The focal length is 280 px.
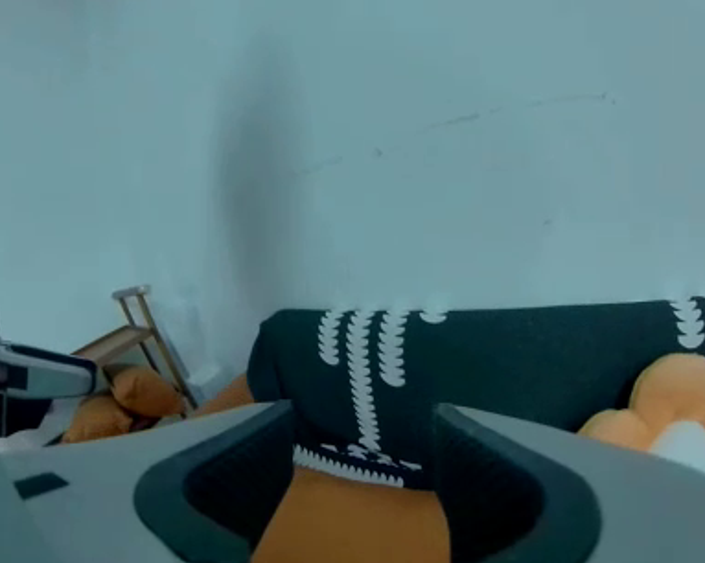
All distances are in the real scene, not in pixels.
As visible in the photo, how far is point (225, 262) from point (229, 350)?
12.10 inches

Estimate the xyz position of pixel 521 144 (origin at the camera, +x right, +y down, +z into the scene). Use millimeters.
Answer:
(220, -180, 307)

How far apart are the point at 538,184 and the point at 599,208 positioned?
89mm

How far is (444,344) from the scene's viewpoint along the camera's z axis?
1.342 feet

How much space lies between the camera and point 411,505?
0.976 ft

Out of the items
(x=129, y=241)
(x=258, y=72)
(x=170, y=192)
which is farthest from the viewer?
(x=129, y=241)

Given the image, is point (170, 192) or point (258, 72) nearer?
point (258, 72)

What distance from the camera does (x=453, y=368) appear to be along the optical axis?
0.400m

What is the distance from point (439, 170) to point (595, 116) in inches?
8.81

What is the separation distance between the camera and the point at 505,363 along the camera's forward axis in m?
0.362

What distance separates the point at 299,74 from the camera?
16.26 inches

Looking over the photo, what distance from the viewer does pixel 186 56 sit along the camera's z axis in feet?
1.659

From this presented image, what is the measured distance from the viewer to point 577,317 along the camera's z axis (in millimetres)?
321

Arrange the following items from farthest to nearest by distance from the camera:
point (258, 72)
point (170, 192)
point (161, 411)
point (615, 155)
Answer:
point (170, 192) → point (161, 411) → point (258, 72) → point (615, 155)

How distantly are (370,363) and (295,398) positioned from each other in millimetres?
213

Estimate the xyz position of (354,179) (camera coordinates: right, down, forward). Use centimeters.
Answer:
(0.2, -16.7, 44.0)

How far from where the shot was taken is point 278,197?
52.8 cm

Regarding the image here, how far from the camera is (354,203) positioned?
45.6 centimetres

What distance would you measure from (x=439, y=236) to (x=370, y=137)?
0.187 meters

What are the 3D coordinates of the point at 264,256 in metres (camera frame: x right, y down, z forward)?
(-0.196, -0.055, 0.604)

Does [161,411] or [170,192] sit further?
[170,192]

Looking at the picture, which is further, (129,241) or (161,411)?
(129,241)

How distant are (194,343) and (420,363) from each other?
2.783ft
